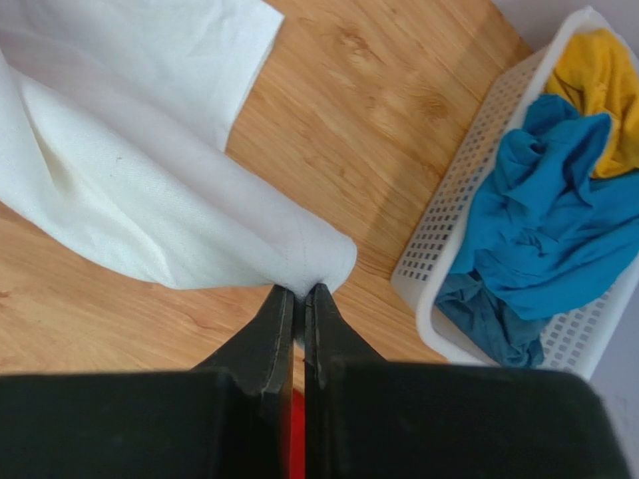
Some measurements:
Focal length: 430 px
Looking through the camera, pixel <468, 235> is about 358 mm away.
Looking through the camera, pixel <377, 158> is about 446 mm away.
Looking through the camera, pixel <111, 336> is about 352 mm away.
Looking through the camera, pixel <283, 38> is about 382 mm away.
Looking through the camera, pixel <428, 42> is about 453 mm away.
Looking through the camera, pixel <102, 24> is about 316 mm away.
